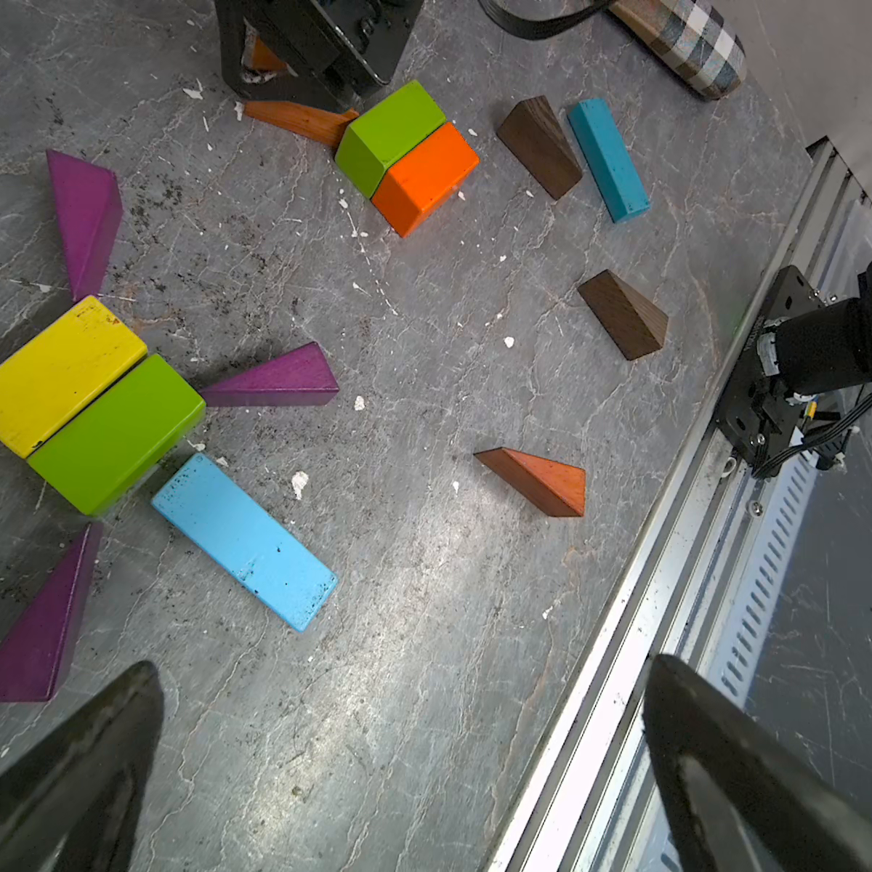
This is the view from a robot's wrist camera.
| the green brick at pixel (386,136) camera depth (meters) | 0.27 |
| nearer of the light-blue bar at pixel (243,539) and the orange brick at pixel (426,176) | light-blue bar |
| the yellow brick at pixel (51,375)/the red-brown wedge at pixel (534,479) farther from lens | red-brown wedge |
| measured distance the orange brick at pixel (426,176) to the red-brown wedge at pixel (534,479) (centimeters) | 17 |
